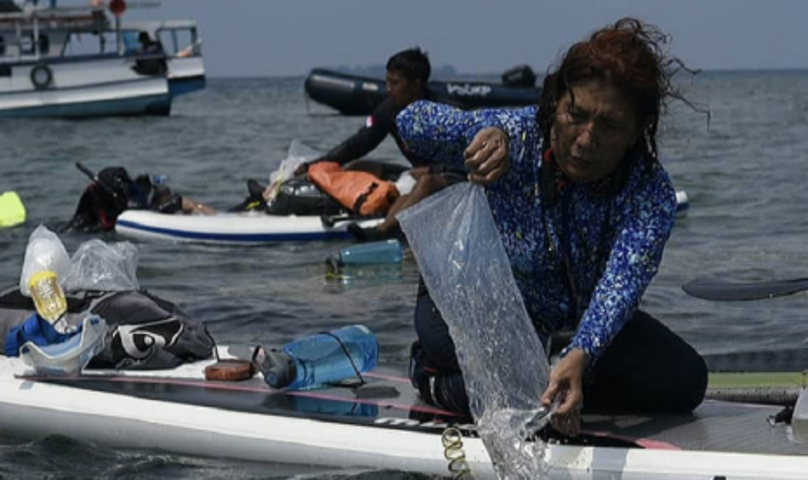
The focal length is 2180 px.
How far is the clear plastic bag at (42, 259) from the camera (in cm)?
765.5
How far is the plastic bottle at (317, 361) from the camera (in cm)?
694.5
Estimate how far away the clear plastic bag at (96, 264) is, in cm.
831.6
